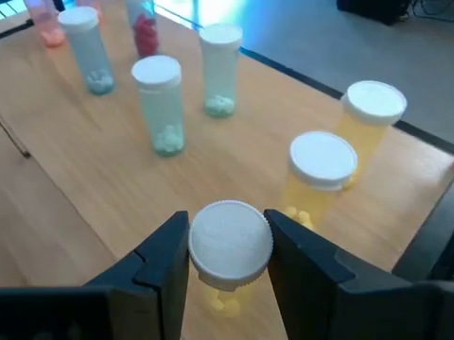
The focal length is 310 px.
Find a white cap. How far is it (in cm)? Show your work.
Pixel: (229, 232)
Edges: (214, 203), (247, 284)
Span in pixels = √((247 − 214)² + (284 − 203)²) = 87 px
Physical span ≈ 2.6 cm
Distance from the camera = focal length × physical span / span in pixels = 310 × 2.6 / 87 = 9.3 cm
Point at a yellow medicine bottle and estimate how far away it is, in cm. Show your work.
Pixel: (322, 154)
Edges: (288, 159), (337, 192)
Span in pixels = √((337 − 288)² + (192 − 159)²) = 59 px
Physical span ≈ 2.4 cm
Distance from the camera = focal length × physical span / span in pixels = 310 × 2.4 / 59 = 12.6 cm
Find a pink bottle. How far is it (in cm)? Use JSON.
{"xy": [46, 18], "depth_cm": 29.1}
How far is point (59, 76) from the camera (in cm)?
27.3
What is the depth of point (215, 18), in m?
2.367
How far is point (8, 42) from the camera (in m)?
0.317
